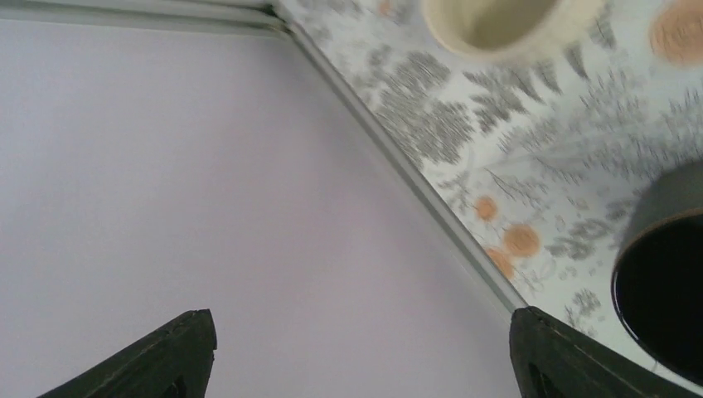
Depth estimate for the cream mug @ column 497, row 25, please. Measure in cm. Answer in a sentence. From the lens, the cream mug @ column 497, row 25 is about 26.8 cm away.
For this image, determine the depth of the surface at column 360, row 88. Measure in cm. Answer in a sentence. Along the camera's viewing axis, the surface at column 360, row 88 is 37.6 cm out.
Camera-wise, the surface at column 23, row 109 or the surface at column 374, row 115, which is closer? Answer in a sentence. In the depth comparison of the surface at column 23, row 109 and the surface at column 374, row 115, the closer one is the surface at column 23, row 109.
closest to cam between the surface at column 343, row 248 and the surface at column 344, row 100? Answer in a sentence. Of the surface at column 343, row 248 and the surface at column 344, row 100, the camera is closer to the surface at column 343, row 248.
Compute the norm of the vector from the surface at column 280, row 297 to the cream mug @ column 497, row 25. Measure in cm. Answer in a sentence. distance from the surface at column 280, row 297 to the cream mug @ column 497, row 25 is roughly 26.2 cm
